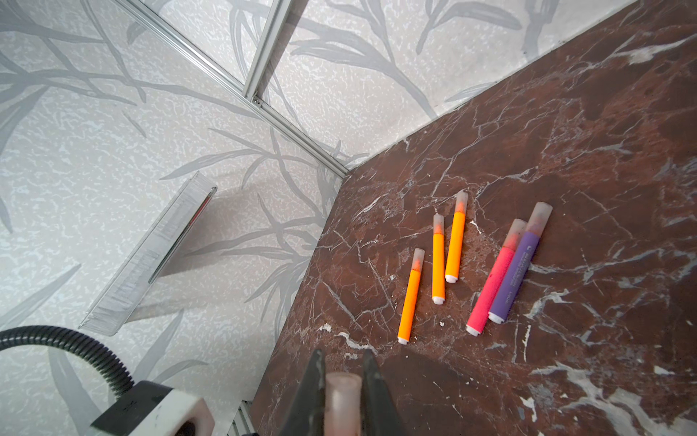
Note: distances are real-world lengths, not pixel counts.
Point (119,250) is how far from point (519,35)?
Approximately 91.2 cm
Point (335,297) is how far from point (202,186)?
Approximately 39.7 cm
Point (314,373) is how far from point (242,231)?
Approximately 70.3 cm
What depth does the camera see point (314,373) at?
Approximately 7.8 cm
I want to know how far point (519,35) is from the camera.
Approximately 41.6 cm
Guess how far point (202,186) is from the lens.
Approximately 58.4 cm
